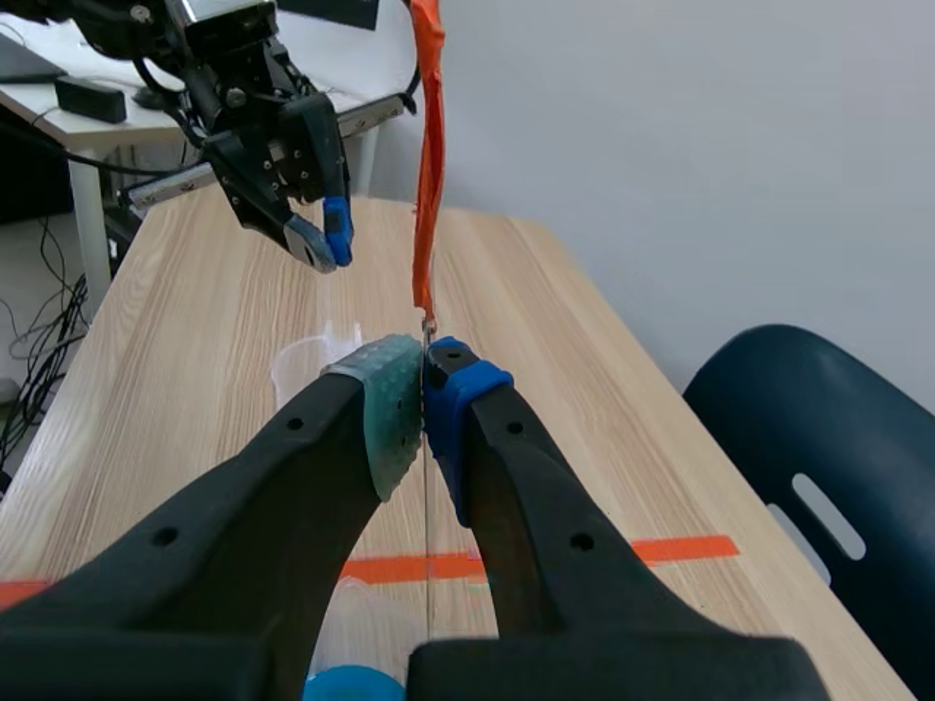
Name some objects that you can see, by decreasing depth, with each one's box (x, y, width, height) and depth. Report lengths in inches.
- black computer mouse: [131, 88, 33, 23]; 40.2 in
- black box: [54, 76, 73, 48]; 35.6 in
- dark blue plastic chair: [685, 326, 250, 374]; 26.4 in
- clear plastic cup: [270, 321, 92, 89]; 16.7 in
- clear plastic cup: [304, 578, 123, 123]; 13.5 in

